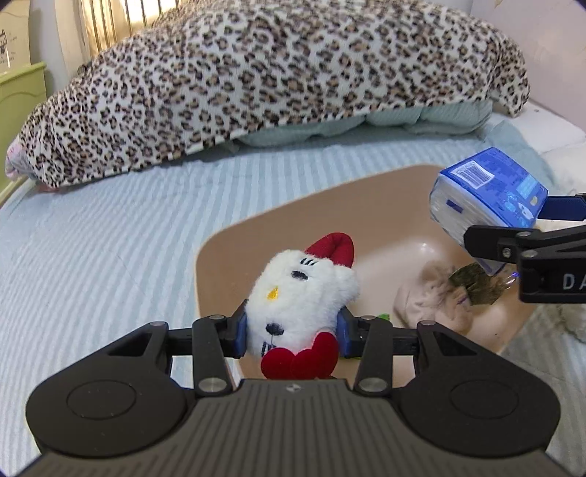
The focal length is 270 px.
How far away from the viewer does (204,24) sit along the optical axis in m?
0.42

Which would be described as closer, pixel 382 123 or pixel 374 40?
pixel 374 40

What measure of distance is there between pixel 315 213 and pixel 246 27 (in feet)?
1.41

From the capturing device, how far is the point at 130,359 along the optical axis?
63 millimetres

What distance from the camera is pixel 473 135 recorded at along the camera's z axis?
23.45 inches

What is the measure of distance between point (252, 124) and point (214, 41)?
0.20m

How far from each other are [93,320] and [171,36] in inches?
23.18

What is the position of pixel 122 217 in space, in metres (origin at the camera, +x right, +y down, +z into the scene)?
(-0.317, -0.040, 0.435)

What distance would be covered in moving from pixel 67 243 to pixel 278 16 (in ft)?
1.99

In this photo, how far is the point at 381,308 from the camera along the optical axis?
0.28 metres

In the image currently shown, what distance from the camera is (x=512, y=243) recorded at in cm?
10.0

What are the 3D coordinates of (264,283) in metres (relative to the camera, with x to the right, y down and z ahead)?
(-0.015, 0.021, 0.132)

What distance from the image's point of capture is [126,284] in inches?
12.50

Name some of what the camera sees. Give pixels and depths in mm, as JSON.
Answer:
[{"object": "red bow", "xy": [314, 358], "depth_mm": 106}, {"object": "beige bin", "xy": [220, 250], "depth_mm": 231}, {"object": "striped light-blue bed sheet", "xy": [92, 257], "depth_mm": 358}]

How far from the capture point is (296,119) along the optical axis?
0.52m

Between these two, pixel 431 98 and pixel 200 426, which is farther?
pixel 431 98

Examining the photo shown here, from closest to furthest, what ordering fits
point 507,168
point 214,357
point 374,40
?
point 214,357 → point 507,168 → point 374,40

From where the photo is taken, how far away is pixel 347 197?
27.3 centimetres
